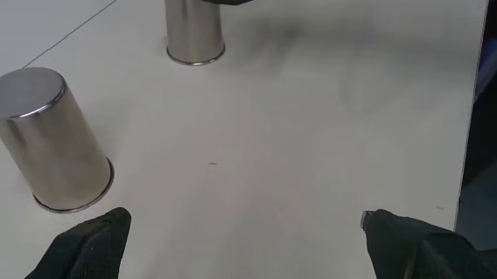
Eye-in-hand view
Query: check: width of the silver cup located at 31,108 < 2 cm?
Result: No
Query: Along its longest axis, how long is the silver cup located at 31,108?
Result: Around 9.5 cm
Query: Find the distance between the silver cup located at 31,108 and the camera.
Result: Around 18.4 cm
